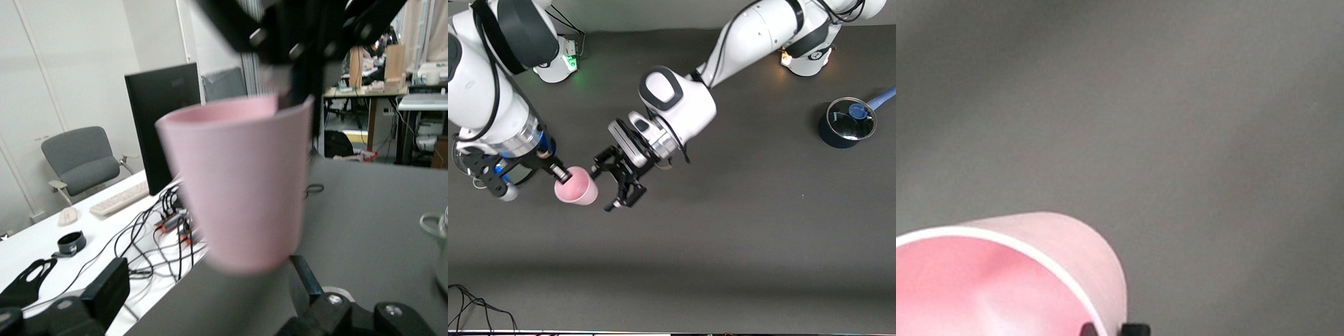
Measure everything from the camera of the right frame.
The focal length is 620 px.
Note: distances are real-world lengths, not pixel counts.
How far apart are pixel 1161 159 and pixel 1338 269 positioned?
0.19m

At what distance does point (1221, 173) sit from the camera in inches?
22.07

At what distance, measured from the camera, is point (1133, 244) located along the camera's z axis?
578 millimetres

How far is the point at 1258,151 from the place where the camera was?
0.55 meters

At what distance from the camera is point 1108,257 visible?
21.0cm

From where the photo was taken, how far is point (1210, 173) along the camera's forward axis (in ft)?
1.84

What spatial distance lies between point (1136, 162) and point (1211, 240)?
0.328 feet

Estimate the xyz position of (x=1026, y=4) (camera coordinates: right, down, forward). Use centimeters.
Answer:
(-8.4, -14.8, 55.9)

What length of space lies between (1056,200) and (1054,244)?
0.42 meters

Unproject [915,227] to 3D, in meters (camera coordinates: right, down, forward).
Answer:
(-0.195, 0.057, 0.601)

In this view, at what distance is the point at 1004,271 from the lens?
223 millimetres

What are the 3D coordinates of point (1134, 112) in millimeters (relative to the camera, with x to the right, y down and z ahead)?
(14, -50, 561)

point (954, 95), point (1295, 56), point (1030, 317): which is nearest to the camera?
point (1030, 317)

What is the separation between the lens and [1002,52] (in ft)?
1.86

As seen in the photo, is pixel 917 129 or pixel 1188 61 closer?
pixel 1188 61

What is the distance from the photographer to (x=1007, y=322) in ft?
0.73

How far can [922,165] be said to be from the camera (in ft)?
1.94

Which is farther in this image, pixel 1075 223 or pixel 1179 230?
pixel 1179 230

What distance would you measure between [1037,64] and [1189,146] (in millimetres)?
157

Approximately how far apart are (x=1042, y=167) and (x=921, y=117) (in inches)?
4.86

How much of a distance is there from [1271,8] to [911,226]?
39.1cm

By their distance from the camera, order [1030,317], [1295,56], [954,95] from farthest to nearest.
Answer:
[954,95], [1295,56], [1030,317]
